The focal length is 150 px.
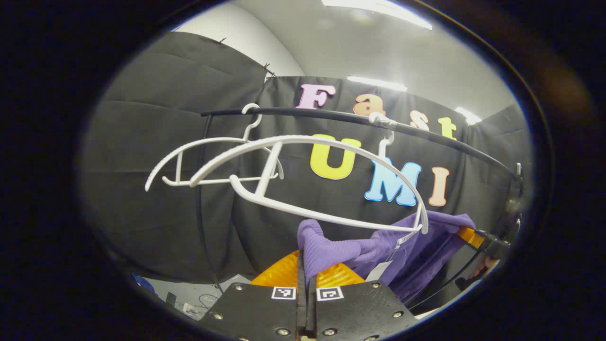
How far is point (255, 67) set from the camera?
1003mm

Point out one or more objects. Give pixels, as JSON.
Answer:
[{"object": "purple ribbed garment", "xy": [378, 251]}, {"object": "label", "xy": [406, 238]}, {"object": "black rail", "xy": [331, 115]}]

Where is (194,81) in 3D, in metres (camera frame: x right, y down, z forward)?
(-0.675, -0.644, 0.580)

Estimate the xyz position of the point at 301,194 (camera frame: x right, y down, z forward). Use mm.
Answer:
(-12, 152, 911)

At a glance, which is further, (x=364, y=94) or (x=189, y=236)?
(x=364, y=94)

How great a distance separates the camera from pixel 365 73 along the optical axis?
2.099m

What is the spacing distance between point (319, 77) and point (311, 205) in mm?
1147

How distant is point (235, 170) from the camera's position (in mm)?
1015

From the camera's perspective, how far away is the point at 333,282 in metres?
0.072

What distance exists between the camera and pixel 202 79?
62.9cm

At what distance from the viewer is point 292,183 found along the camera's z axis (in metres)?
0.935

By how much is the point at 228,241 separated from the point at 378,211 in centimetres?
110.6

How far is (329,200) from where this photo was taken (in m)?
0.857

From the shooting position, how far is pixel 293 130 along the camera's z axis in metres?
1.004

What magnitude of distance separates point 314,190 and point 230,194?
612mm

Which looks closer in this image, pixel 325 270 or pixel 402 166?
pixel 325 270

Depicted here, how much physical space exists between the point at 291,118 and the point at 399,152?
0.775 metres
